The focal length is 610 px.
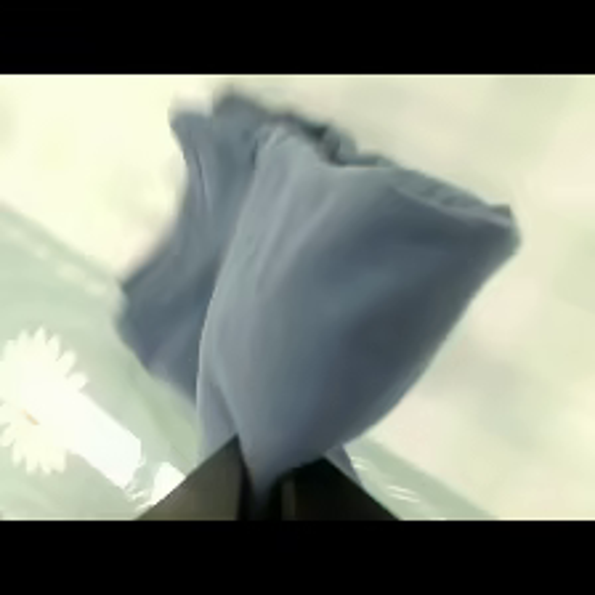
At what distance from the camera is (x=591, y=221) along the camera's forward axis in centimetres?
30.4

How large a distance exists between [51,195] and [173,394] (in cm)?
19.4

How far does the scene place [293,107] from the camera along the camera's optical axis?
1.255ft

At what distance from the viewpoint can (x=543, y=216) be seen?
315mm

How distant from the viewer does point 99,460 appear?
1.650 feet

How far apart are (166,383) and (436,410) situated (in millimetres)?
200

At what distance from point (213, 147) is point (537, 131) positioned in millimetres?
201

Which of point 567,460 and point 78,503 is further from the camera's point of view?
point 78,503

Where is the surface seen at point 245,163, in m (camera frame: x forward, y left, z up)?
(0.397, 0.008, 0.109)

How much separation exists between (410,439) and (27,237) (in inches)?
13.92

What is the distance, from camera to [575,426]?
0.320m

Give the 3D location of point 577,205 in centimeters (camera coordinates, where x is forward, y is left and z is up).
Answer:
(30.6, -16.0, 6.3)

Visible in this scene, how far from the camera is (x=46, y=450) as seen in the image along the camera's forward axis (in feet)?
1.756

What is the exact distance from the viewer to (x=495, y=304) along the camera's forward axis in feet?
1.092

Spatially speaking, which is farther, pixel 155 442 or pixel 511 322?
pixel 155 442

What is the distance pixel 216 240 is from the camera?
41.4 centimetres

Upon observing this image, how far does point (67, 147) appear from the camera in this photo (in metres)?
0.481

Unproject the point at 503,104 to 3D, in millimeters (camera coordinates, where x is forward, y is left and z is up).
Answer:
(321, -129, 119)

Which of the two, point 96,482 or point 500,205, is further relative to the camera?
point 96,482

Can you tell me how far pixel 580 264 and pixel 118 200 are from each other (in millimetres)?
315

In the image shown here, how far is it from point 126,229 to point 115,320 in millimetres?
71
